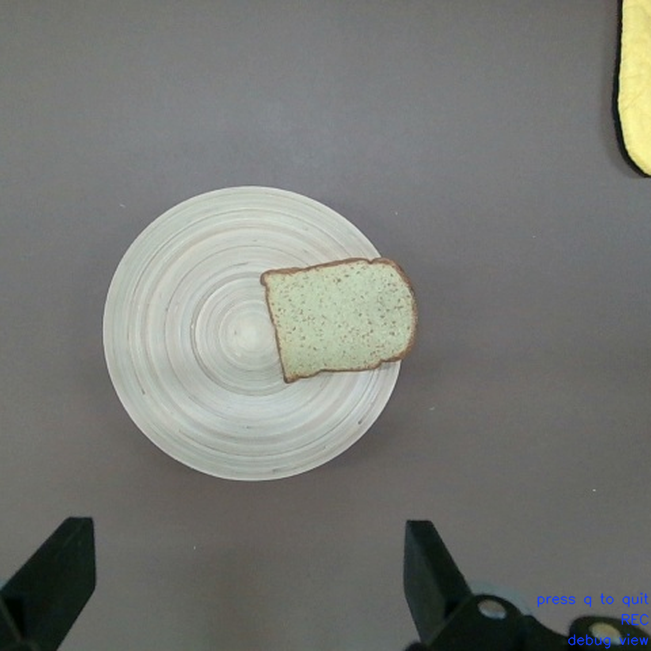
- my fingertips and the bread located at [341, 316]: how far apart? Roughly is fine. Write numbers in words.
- Fourteen inches
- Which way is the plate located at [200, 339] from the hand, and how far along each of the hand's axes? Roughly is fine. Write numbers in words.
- Left by three inches, up by one inch, forward by fifteen inches
